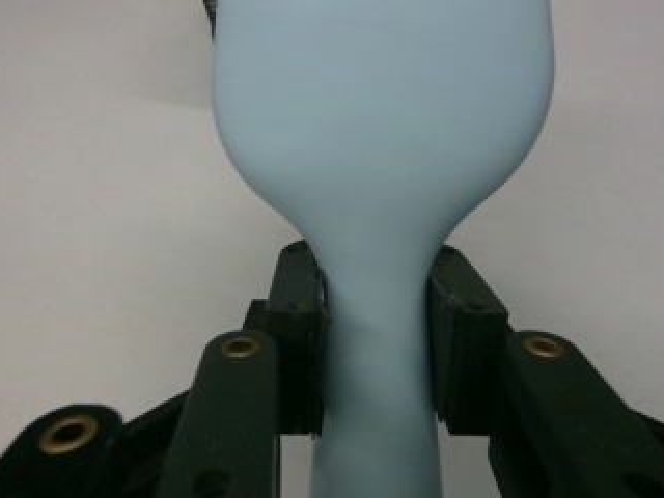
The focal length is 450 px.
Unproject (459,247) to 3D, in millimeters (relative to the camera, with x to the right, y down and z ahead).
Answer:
(53, 0, 187)

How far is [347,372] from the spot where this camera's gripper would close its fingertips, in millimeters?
41

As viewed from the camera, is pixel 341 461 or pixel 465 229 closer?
pixel 341 461

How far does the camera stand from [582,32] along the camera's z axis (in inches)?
10.00

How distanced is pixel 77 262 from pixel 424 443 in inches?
7.22

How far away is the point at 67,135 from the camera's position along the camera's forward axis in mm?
249

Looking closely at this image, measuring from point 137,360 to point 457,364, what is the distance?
143 mm

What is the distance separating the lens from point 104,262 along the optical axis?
0.200 m

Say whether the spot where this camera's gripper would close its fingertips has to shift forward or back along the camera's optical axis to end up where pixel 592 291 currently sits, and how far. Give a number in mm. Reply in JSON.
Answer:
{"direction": "forward", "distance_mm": 59}

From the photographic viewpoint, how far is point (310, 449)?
14.8cm

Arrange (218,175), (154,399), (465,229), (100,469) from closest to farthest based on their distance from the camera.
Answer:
(100,469) < (154,399) < (465,229) < (218,175)

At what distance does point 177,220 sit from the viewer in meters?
0.209

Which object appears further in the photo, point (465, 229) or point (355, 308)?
point (465, 229)

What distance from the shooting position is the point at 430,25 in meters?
0.068

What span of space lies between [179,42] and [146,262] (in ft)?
0.544

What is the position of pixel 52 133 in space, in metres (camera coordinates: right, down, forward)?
(-0.157, -0.065, 0.251)

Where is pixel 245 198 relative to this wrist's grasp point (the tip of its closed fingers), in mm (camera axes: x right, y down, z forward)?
(-49, -30, 100)

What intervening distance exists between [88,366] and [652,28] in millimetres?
330

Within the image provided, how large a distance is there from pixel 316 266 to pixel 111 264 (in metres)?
0.154

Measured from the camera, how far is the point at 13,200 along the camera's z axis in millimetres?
226

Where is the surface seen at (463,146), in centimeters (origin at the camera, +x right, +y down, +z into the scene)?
(2.0, -1.6, 7.0)

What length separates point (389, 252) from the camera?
72 mm

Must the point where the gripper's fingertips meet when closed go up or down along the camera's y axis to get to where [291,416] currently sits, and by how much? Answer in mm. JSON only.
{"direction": "down", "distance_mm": 19}

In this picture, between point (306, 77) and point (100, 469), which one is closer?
point (100, 469)

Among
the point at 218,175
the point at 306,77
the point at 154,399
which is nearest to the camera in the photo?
the point at 306,77

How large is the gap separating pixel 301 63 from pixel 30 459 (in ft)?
0.212

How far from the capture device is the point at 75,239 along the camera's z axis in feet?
0.685
